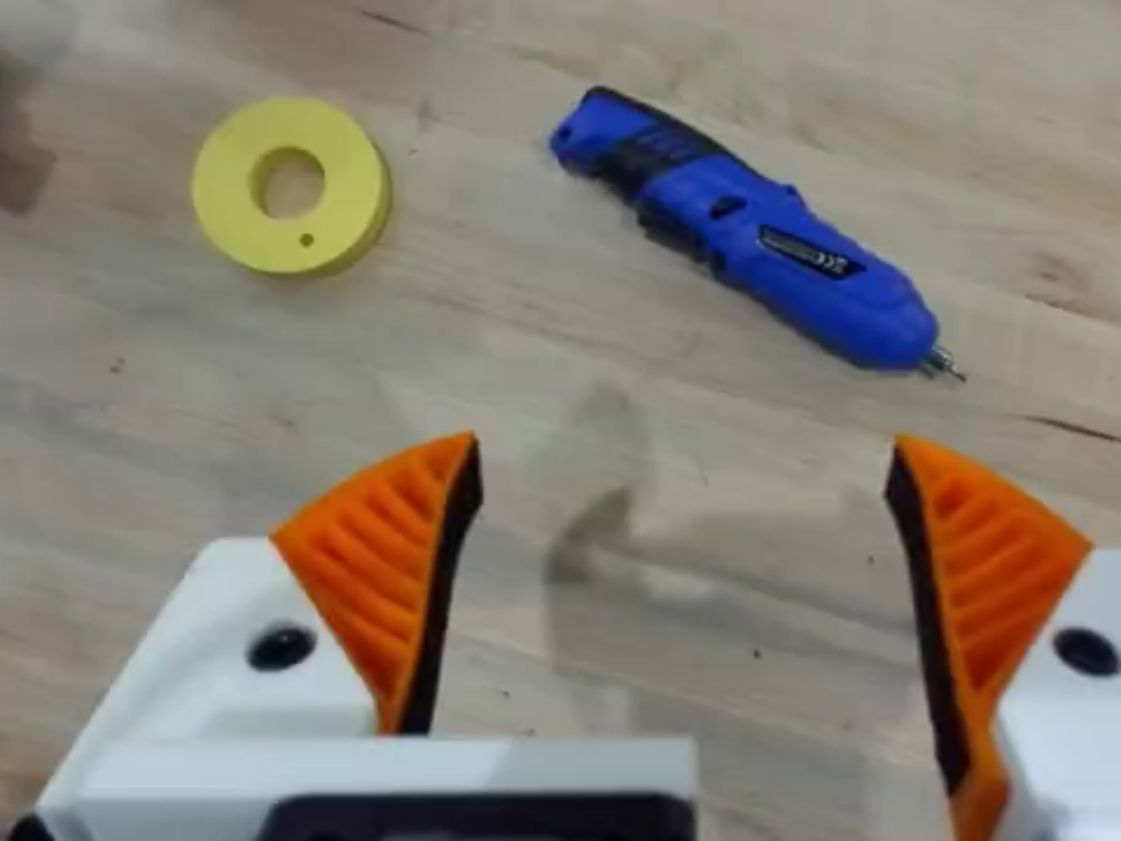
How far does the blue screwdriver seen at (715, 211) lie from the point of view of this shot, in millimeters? 398 mm.
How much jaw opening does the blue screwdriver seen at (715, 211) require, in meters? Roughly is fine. 0.05 m.
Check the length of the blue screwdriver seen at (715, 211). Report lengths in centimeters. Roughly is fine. 22 cm.
